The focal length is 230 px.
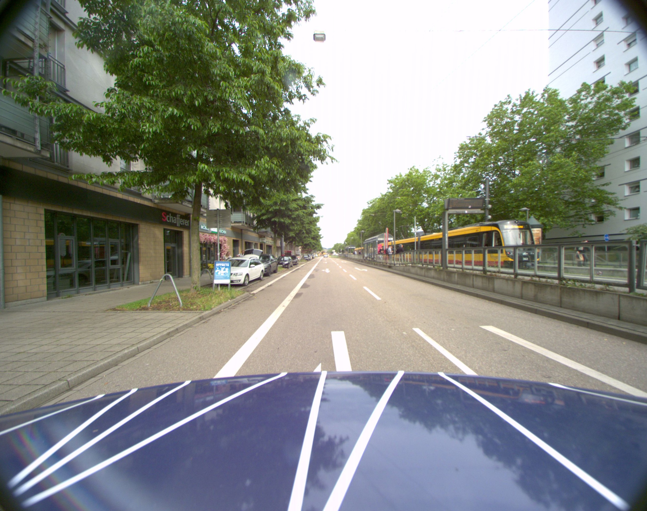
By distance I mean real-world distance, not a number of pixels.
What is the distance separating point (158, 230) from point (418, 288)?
13567 millimetres

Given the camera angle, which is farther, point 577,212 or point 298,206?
point 577,212

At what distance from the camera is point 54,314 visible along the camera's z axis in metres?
6.26

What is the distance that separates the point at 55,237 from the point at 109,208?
197cm

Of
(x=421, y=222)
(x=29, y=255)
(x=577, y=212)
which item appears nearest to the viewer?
(x=29, y=255)

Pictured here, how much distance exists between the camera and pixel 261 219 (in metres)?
22.8

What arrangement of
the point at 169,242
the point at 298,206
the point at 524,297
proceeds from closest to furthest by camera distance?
the point at 524,297
the point at 169,242
the point at 298,206

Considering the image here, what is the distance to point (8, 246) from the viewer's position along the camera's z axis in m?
6.44

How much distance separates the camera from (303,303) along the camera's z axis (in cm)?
789

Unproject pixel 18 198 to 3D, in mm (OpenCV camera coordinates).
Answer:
(-8824, -1721, 6544)

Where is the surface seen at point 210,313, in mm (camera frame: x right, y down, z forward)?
(-3236, 1563, 6451)

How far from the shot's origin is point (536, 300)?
5677mm

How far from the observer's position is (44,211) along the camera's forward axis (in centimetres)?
726

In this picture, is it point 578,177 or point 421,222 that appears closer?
point 578,177

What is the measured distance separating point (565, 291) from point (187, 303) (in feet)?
33.2

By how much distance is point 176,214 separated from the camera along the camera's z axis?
45.1 feet

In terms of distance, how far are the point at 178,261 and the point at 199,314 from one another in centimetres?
996

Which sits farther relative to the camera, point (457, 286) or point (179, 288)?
point (179, 288)

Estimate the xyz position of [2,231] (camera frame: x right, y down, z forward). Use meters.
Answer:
(-8.97, -0.73, 6.33)

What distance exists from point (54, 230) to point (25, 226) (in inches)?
44.8

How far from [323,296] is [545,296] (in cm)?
649

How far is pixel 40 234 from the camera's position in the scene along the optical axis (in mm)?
7157

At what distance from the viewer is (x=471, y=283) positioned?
817cm
